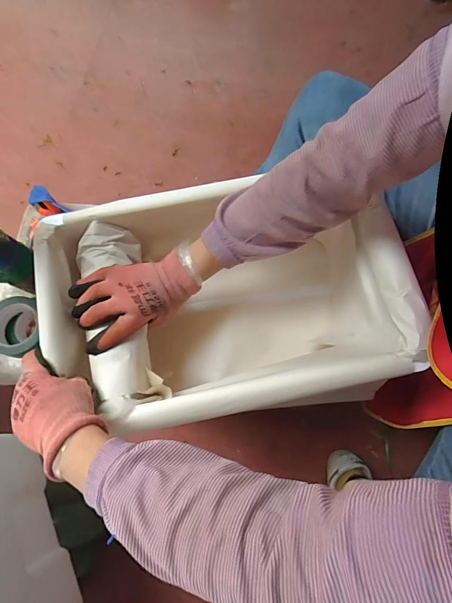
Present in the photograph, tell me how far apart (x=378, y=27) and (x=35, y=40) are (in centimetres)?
120.1

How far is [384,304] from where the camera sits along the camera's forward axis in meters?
0.411

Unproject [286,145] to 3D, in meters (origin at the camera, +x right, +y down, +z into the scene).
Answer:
(0.109, -0.281, 0.606)

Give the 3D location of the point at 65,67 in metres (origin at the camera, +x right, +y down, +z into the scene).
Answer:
(-0.535, -0.780, 1.119)

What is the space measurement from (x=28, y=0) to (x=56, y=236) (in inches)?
52.24

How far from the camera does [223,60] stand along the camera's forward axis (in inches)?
45.86

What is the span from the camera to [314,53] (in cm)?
117.4

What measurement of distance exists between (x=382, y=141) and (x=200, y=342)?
1.253ft

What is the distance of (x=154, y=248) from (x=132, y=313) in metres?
0.167

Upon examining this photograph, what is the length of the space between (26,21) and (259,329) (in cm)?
141.1

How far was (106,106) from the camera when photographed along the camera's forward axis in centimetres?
109.4

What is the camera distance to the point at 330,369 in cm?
39.3

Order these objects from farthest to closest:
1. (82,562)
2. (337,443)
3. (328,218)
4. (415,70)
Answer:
(337,443) → (82,562) → (328,218) → (415,70)

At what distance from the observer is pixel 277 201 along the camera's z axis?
0.380 m

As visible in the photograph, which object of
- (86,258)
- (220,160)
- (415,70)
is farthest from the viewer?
(220,160)

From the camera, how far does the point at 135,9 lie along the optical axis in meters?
1.217

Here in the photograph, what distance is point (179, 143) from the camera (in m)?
1.056

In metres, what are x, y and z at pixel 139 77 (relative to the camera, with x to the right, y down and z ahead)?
(-0.291, -0.750, 1.124)

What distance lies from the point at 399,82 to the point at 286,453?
0.765 metres

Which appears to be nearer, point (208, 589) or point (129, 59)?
point (208, 589)

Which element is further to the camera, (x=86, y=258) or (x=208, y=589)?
(x=86, y=258)

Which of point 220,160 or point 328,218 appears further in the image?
point 220,160

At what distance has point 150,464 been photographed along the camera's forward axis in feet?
0.985
